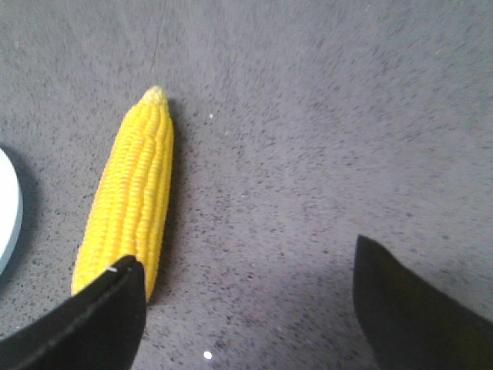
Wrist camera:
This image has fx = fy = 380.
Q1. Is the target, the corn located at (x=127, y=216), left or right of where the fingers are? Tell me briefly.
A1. The corn located at (x=127, y=216) lies to the gripper's left.

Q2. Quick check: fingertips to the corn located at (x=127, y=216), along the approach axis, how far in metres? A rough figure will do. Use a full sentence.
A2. Counting only the direction the gripper points, the corn located at (x=127, y=216) is ahead of the jaw tips by 0.12m.

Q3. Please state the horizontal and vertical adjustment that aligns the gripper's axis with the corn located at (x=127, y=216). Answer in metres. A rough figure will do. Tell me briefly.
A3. You'd move 0.08m to the left and 0.04m down.

